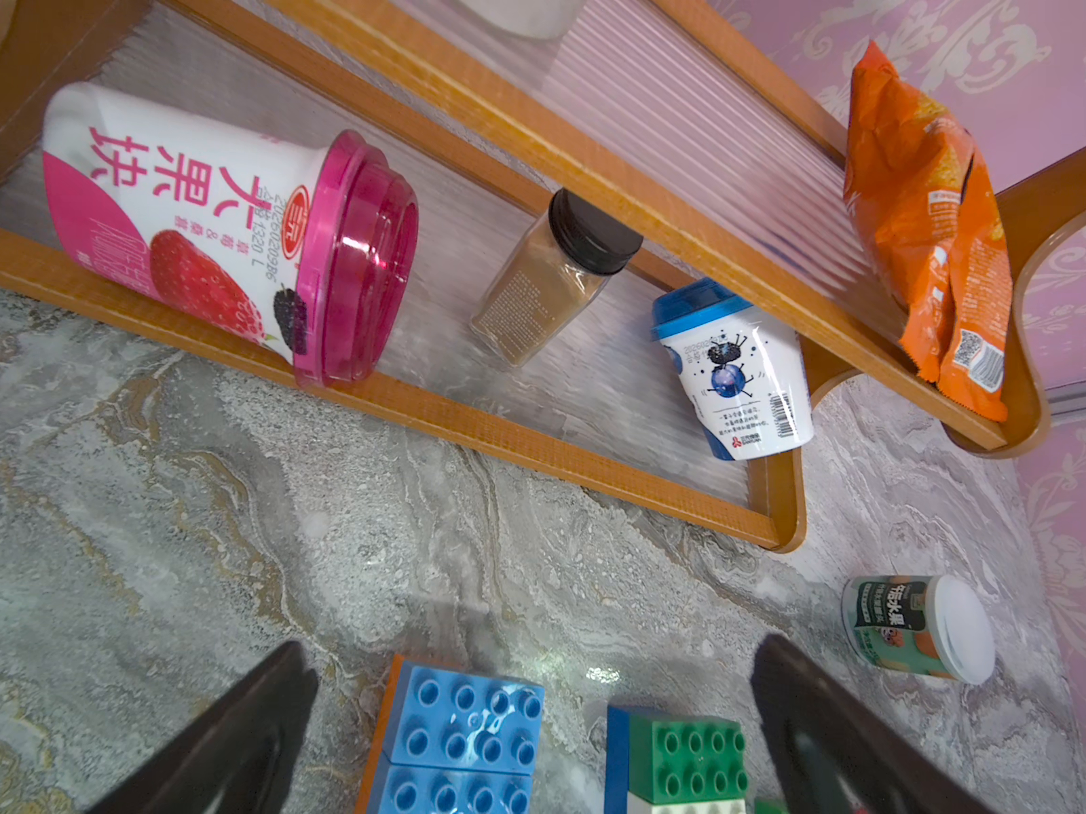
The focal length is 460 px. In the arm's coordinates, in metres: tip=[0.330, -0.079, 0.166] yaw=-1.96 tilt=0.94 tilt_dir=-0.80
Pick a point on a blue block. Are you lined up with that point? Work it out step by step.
Blue block: pixel (465, 722)
Spot straight below the gripper: (380, 618)
Gap right in the image ≈ 0.031 m
Gap up in the image ≈ -0.036 m
Image right, in the arm's axes = (cos(yaw), sin(yaw)) = (cos(-1.96), sin(-1.96)) = (-0.379, -0.925)
Image up, in the arm's axes = (-sin(yaw), cos(yaw)) = (0.925, -0.379)
Move = gap right × image right + gap up × image up = 0.031 × (-0.379, -0.925) + (-0.036) × (0.925, -0.379) = (-0.045, -0.015) m
Goal = tip + move = (0.330, -0.079) + (-0.045, -0.015) = (0.285, -0.094) m
Length of the move = √((-0.045)² + (-0.015)²) = 0.047 m
Lined up (within 0.02 m)? 0.047 ≥ 0.02, so no
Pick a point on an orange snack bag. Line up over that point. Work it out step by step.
Orange snack bag: pixel (913, 154)
Spot straight below the gripper: (380, 618)
Gap right in the image ≈ 0.170 m
Gap up in the image ≈ 0.181 m
Image right, in the arm's axes = (cos(yaw), sin(yaw)) = (cos(-1.96), sin(-1.96)) = (-0.379, -0.925)
Image up, in the arm's axes = (-sin(yaw), cos(yaw)) = (0.925, -0.379)
Move = gap right × image right + gap up × image up = 0.170 × (-0.379, -0.925) + 0.181 × (0.925, -0.379) = (0.103, -0.226) m
Goal = tip + move = (0.330, -0.079) + (0.103, -0.226) = (0.433, -0.305) m
Length of the move = √(0.103² + (-0.226)²) = 0.248 m
Lined up before moving (within 0.02 m)? 0.248 ≥ 0.02, so no
